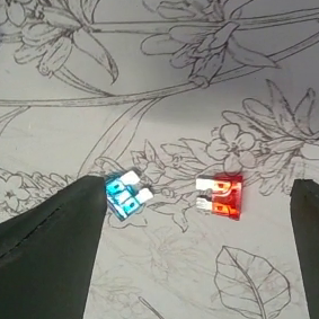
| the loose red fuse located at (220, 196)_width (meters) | 0.02 |
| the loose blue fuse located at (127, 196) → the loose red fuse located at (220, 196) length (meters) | 0.04 |
